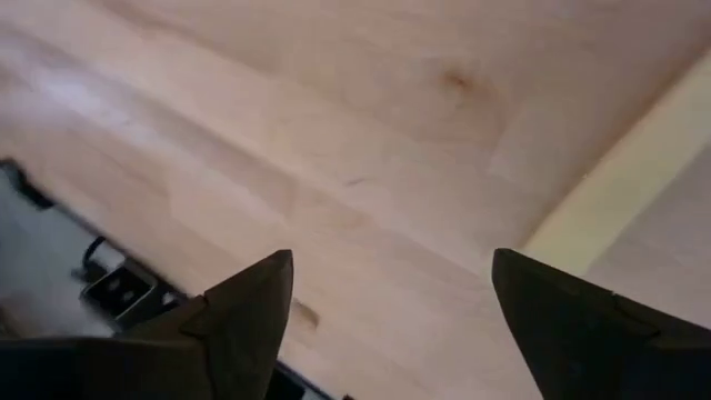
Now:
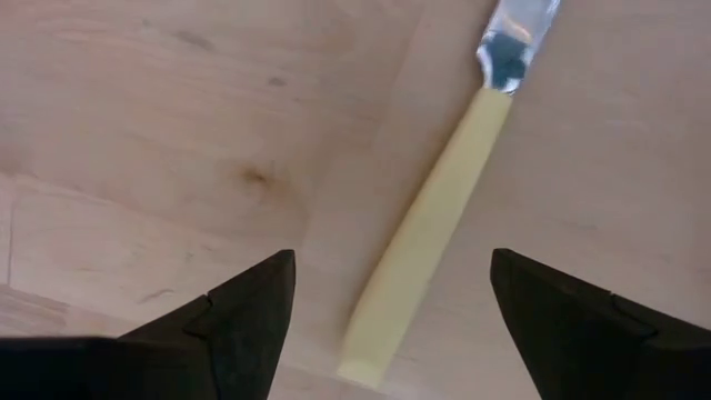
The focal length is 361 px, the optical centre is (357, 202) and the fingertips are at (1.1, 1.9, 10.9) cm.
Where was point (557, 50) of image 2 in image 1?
out of view
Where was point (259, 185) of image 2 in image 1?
[459, 88]
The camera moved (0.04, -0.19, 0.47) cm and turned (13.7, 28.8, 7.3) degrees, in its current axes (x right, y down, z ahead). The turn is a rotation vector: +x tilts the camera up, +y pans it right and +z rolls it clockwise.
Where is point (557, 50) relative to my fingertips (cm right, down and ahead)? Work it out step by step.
In image 1: out of view, so can't triangulate
Estimated depth ≈ 11.4 cm
Right of the camera = (x - centre x) · depth / focal length = (557 - 357) · 11.4 / 361 = 6.3 cm
Down from the camera = (y - centre y) · depth / focal length = (50 - 202) · 11.4 / 361 = -4.8 cm
From the fingertips = (right, down, depth) - fingertips = (6.3, -4.8, 11.4) - (1.1, 1.9, 10.9) = (5.2, -6.7, 0.5) cm
Between the fingers? no
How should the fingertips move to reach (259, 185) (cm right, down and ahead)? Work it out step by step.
In image 1: (459, 88)
Lens distortion: small
Without the rotation = (459, 88) rotated by (-13.7, -28.8, -7.3) degrees = (263, 180)
Parallax in y = 180 - 185 = -5 px, too small to triangulate
Estimated depth ≈ 12.6 cm
Right of the camera = (x - centre x) · depth / focal length = (259 - 357) · 12.6 / 361 = -3.4 cm
Down from the camera = (y - centre y) · depth / focal length = (185 - 202) · 12.6 / 361 = -0.6 cm
From the fingertips = (right, down, depth) - fingertips = (-3.4, -0.6, 12.6) - (1.1, 1.9, 10.9) = (-4.5, -2.5, 1.7) cm
Between the fingers? no
